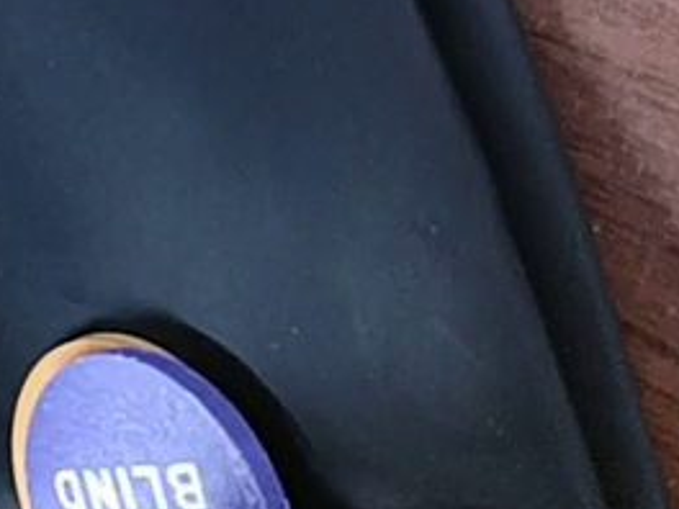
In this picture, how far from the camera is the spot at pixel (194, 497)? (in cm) 10.3 centimeters
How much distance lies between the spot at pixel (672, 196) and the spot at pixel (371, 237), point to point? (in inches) 1.2 inches
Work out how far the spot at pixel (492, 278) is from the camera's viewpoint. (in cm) 8.6 centimeters
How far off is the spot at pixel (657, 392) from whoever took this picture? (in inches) 3.4 inches
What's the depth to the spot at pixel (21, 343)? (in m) 0.129 meters
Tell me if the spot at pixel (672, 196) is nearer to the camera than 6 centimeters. no
